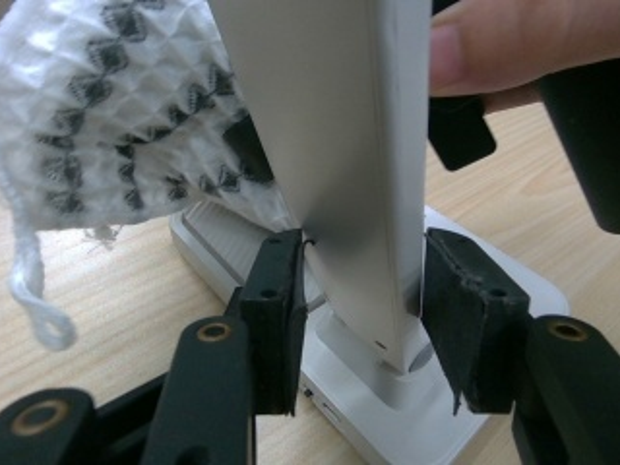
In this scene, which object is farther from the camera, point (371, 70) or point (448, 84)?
point (448, 84)

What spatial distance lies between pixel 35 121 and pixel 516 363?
139 mm

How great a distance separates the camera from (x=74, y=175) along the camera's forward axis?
0.453ft

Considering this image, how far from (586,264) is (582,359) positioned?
202mm

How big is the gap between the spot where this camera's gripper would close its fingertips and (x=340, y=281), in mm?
9

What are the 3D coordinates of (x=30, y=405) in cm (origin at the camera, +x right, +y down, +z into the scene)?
(-3.6, 2.2, 5.6)

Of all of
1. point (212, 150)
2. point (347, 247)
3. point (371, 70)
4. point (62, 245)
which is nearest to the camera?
point (371, 70)

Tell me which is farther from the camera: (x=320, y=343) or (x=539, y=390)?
(x=320, y=343)

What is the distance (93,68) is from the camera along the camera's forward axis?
0.124 m

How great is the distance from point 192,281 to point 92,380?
59 mm

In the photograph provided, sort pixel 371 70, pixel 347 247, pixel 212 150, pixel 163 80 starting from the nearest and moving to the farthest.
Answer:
1. pixel 371 70
2. pixel 347 247
3. pixel 163 80
4. pixel 212 150

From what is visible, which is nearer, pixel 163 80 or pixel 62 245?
pixel 163 80

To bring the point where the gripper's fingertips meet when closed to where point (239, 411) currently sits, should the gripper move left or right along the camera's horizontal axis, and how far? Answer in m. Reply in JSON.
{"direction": "left", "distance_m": 0.024}

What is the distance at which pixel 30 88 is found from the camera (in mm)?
121

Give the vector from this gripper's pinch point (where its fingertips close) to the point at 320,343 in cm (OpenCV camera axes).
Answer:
(-1.1, 3.7, 5.4)

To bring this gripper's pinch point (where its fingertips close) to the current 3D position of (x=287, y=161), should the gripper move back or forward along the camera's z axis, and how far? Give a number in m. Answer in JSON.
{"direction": "back", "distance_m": 0.024}

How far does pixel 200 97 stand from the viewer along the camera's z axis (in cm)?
14.3

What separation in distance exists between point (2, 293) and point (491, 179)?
0.287 metres

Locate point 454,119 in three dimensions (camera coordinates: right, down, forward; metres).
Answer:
(0.045, -0.035, 0.129)

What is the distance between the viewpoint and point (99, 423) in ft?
0.198

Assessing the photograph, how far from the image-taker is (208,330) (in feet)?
0.231

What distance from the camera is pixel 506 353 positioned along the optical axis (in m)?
0.071

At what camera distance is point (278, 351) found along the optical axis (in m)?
0.073

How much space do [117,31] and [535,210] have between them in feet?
0.802

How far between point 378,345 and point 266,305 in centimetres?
5.8

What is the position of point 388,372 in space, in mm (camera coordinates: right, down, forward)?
(28, 50, 148)

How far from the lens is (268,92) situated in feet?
0.252
